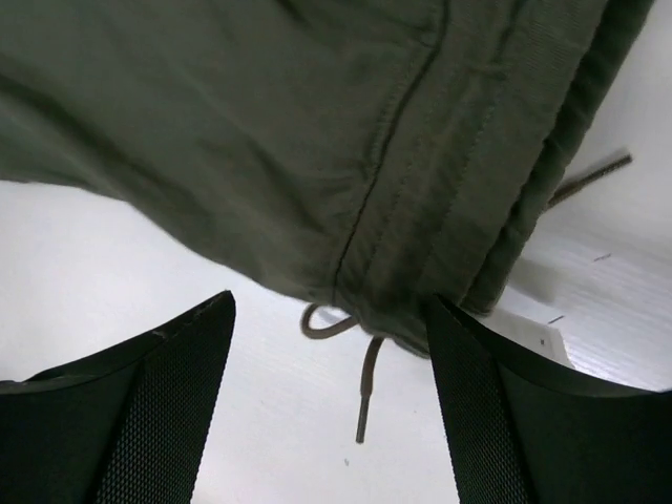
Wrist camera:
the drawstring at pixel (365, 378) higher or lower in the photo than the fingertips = Lower.
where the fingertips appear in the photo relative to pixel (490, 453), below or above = Above.
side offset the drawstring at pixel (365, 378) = 0.9in to the right.
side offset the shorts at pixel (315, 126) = 0.2in to the left.
